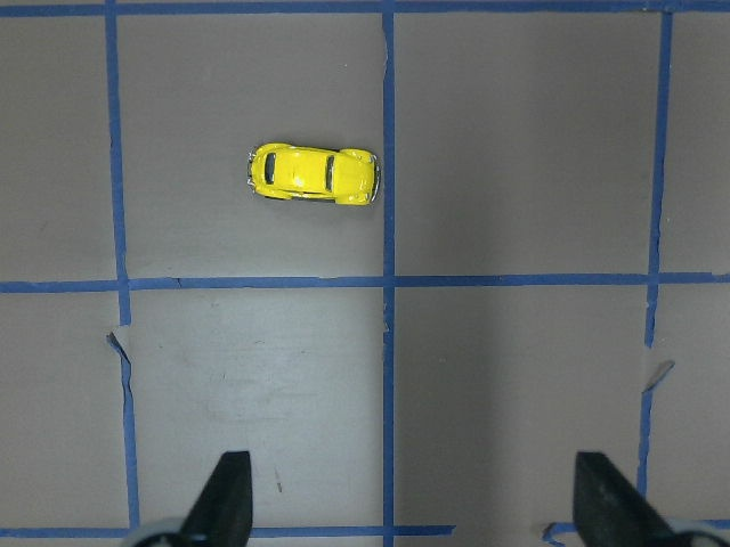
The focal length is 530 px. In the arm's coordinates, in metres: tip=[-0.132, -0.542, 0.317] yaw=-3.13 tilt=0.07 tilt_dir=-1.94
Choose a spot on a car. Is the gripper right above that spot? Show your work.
Car: pixel (285, 171)
Going straight down, the gripper lands at: (375, 320)
Gap right in the image ≈ -0.073 m
Gap up in the image ≈ 0.131 m
Image right, in the arm's axes = (cos(yaw), sin(yaw)) = (cos(-3.13), sin(-3.13)) = (-1.000, -0.012)
Image up, in the arm's axes = (-sin(yaw), cos(yaw)) = (0.012, -1.000)
Move = gap right × image right + gap up × image up = -0.073 × (-1.000, -0.012) + 0.131 × (0.012, -1.000) = (0.075, -0.130) m
Goal = tip + move = (-0.132, -0.542) + (0.075, -0.130) = (-0.057, -0.672) m
Distance to move = √(0.075² + (-0.130)²) = 0.150 m
Lined up (within 0.02 m)? 0.150 ≥ 0.02, so no
